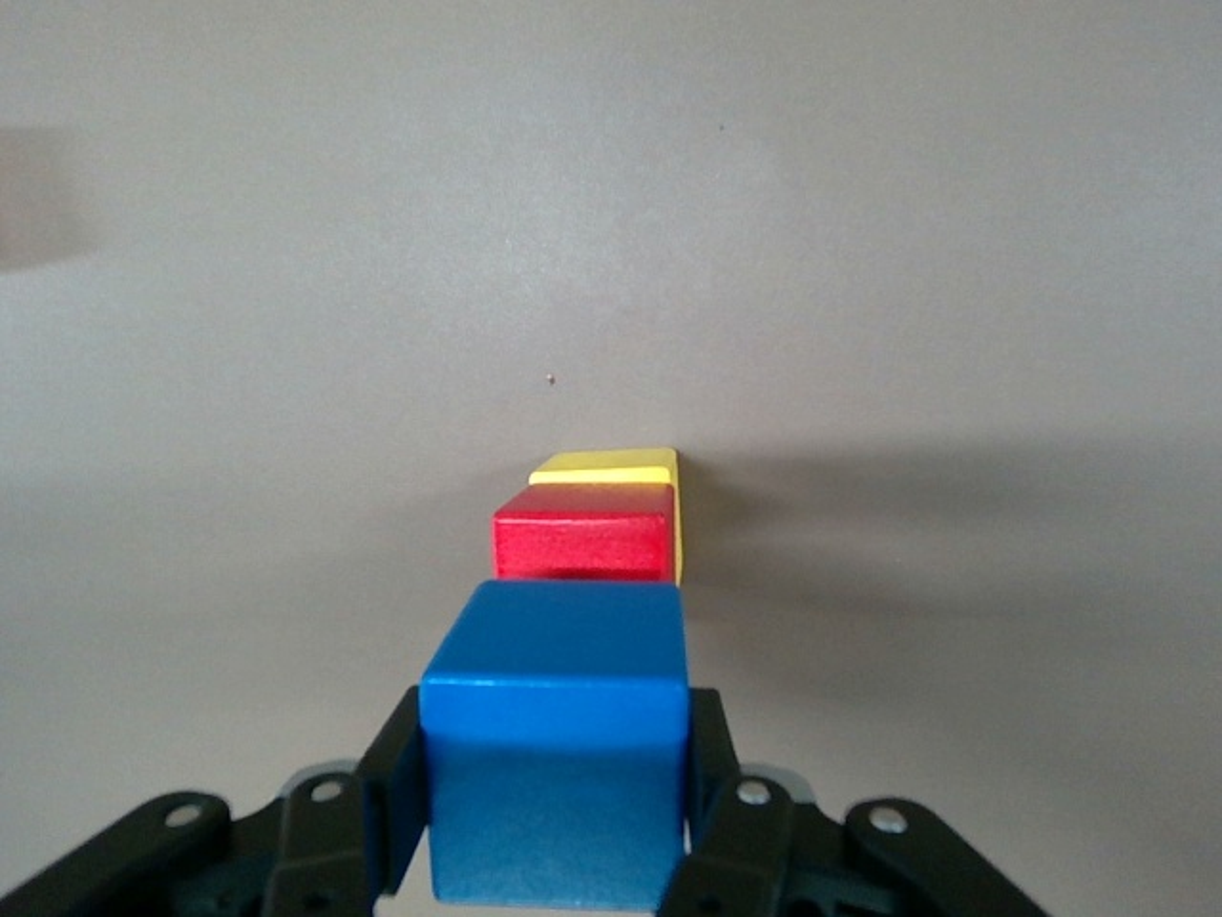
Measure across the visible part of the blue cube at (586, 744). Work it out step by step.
Real size: about 4.6 cm
Edge pixels: (425, 741), (686, 747)
Size in pixels = sqrt((686 - 425)^2 + (747 - 741)^2) = 261 px
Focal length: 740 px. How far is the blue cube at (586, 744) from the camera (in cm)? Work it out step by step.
Distance = focal length * real size / size in pixels = 740 * 4.6 / 261 = 13.0 cm
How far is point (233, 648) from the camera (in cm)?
33.3
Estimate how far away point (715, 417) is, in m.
0.290
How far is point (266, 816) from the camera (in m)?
0.116
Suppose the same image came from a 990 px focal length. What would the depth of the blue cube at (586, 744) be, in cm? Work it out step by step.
Distance = focal length * real size / size in pixels = 990 * 4.6 / 261 = 17.4 cm
